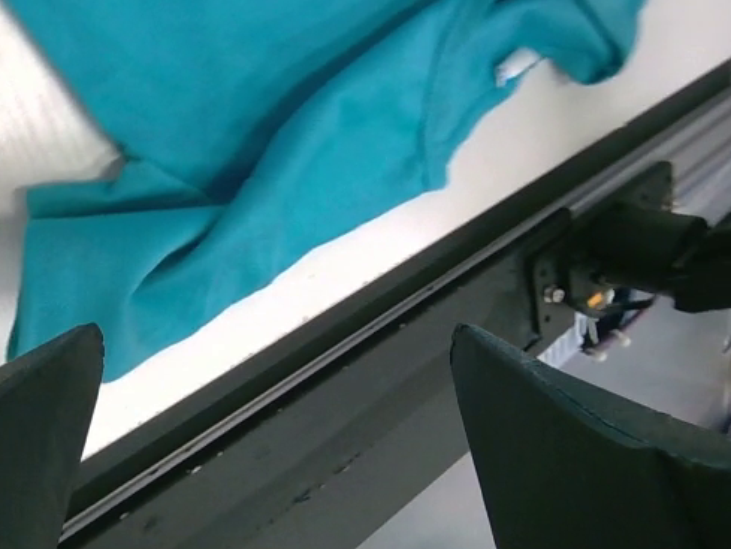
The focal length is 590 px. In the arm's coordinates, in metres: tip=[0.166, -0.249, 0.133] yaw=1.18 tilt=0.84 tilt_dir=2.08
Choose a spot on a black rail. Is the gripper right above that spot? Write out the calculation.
Black rail: at (398, 352)
Where the gripper would land: (142, 264)
Error right in the picture ≈ 0.171 m
Error up in the picture ≈ -0.089 m
Picture right, in the arm's axes = (cos(yaw), sin(yaw)) = (cos(1.18), sin(1.18)) = (0.381, 0.925)
Picture up, in the arm's axes = (-sin(yaw), cos(yaw)) = (-0.925, 0.381)
Move = error right × picture right + error up × picture up = 0.171 × (0.381, 0.925) + (-0.089) × (-0.925, 0.381) = (0.147, 0.124) m
Target = tip + move = (0.166, -0.249) + (0.147, 0.124) = (0.313, -0.125) m
Distance to move = √(0.147² + 0.124²) = 0.192 m
Lined up (within 0.02 m)? 0.192 ≥ 0.02, so no
